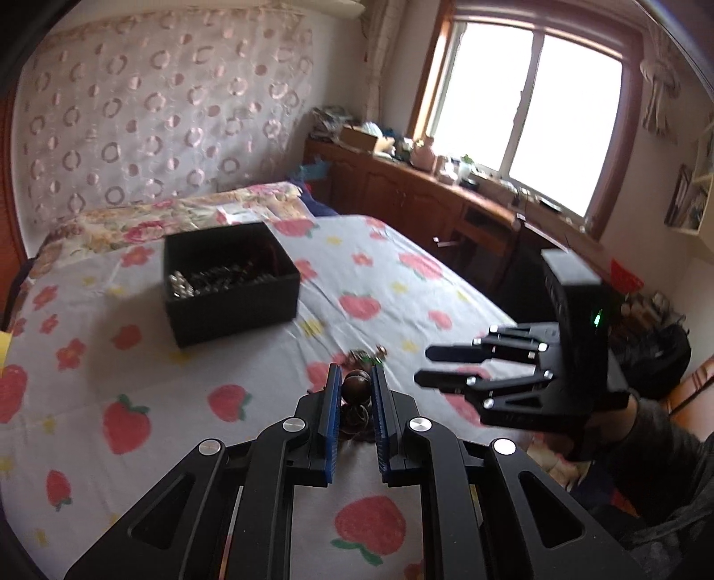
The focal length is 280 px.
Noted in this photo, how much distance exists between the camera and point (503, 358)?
8.70 inches

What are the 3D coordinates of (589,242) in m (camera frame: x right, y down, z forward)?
(1.273, -0.336, 1.074)

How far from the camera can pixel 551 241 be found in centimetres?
61.7

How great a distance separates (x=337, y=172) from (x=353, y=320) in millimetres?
1865

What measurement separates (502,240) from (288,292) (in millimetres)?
1245

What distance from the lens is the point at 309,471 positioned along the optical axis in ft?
0.200

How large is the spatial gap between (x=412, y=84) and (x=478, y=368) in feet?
7.151

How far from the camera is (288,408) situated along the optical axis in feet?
0.667

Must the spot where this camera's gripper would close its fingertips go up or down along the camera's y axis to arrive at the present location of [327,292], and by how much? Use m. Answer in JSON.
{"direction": "up", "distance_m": 0.048}

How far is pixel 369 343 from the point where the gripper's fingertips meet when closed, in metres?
0.152

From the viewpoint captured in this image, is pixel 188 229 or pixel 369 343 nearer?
pixel 369 343

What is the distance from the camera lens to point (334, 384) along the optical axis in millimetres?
98

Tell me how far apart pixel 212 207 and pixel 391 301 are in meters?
1.109

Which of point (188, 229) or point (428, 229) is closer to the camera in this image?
point (188, 229)

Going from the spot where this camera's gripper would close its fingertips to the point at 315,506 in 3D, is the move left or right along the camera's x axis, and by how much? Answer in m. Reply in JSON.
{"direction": "left", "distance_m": 0.028}

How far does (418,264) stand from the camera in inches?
17.62

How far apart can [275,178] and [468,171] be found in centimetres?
150.3

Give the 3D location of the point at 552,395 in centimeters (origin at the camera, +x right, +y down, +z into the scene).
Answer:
(13.1, 6.1, 14.3)

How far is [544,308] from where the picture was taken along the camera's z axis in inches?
26.77

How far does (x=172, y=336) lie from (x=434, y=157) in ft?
5.787

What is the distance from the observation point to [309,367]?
24.0 cm

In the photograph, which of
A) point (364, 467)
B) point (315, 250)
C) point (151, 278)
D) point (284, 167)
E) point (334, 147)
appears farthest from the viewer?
point (284, 167)

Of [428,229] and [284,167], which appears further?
[284,167]

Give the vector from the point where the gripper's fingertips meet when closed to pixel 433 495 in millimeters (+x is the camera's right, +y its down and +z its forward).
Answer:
(17, 8, -82)

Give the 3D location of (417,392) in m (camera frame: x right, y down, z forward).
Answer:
(0.057, 0.083, 0.244)

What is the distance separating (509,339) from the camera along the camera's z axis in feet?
0.745

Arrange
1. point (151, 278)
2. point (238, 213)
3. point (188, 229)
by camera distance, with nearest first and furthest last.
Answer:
1. point (151, 278)
2. point (188, 229)
3. point (238, 213)
